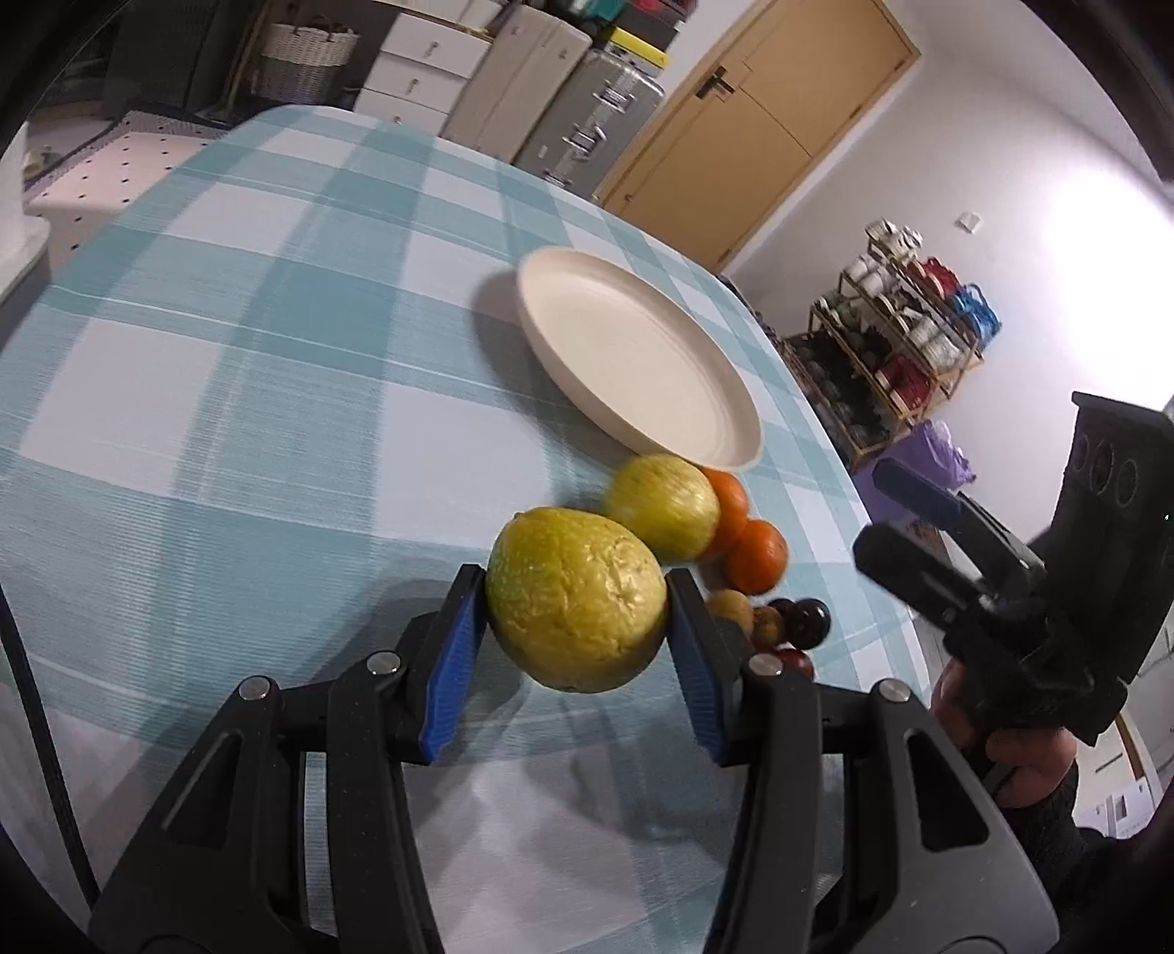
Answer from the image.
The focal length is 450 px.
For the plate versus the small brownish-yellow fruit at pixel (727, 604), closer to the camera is the small brownish-yellow fruit.
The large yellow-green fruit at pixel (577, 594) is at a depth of 10.2 cm.
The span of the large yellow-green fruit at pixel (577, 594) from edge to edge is 4.5 cm.
